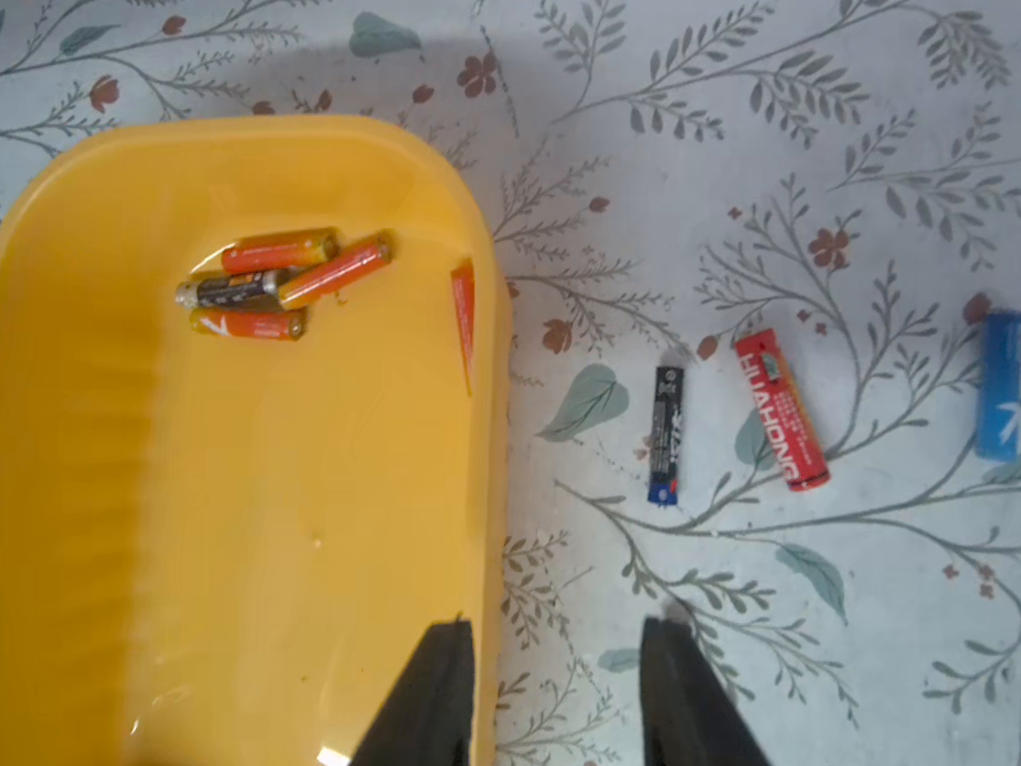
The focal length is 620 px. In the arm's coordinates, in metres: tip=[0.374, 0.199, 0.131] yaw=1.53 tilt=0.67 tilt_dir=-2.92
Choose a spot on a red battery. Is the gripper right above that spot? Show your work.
Red battery: at (784, 421)
Spot straight below the gripper: (626, 538)
Offset right in the image ≈ 0.052 m
Offset up in the image ≈ 0.036 m
Image right, in the arm's axes = (cos(yaw), sin(yaw)) = (cos(1.53), sin(1.53)) = (0.041, 0.999)
Image up, in the arm's axes = (-sin(yaw), cos(yaw)) = (-0.999, 0.041)
Move = offset right · image right + offset up · image up = 0.052 · (0.041, 0.999) + 0.036 · (-0.999, 0.041) = (-0.034, 0.053) m
Goal = tip + move = (0.374, 0.199) + (-0.034, 0.053) = (0.340, 0.252) m
Distance to move = √((-0.034)² + 0.053²) = 0.063 m
Lined up (within 0.02 m)? 0.063 ≥ 0.02, so no
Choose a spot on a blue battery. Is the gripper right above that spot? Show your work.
Blue battery: at (1004, 325)
Spot straight below the gripper: (626, 538)
Offset right in the image ≈ 0.118 m
Offset up in the image ≈ 0.064 m
Image right, in the arm's axes = (cos(yaw), sin(yaw)) = (cos(1.53), sin(1.53)) = (0.041, 0.999)
Image up, in the arm's axes = (-sin(yaw), cos(yaw)) = (-0.999, 0.041)
Move = offset right · image right + offset up · image up = 0.118 · (0.041, 0.999) + 0.064 · (-0.999, 0.041) = (-0.059, 0.121) m
Goal = tip + move = (0.374, 0.199) + (-0.059, 0.121) = (0.315, 0.320) m
Distance to move = √((-0.059)² + 0.121²) = 0.135 m
Lined up (within 0.02 m)? 0.135 ≥ 0.02, so no
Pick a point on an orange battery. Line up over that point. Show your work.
Orange battery: at (369, 257)
Spot straight below the gripper: (626, 538)
Offset right in the image ≈ -0.092 m
Offset up in the image ≈ 0.091 m
Image right, in the arm's axes = (cos(yaw), sin(yaw)) = (cos(1.53), sin(1.53)) = (0.041, 0.999)
Image up, in the arm's axes = (-sin(yaw), cos(yaw)) = (-0.999, 0.041)
Move = offset right · image right + offset up · image up = -0.092 · (0.041, 0.999) + 0.091 · (-0.999, 0.041) = (-0.095, -0.088) m
Goal = tip + move = (0.374, 0.199) + (-0.095, -0.088) = (0.279, 0.111) m
Distance to move = √((-0.095)² + (-0.088)²) = 0.129 m
Lined up already (within 0.02 m)? 0.129 ≥ 0.02, so no
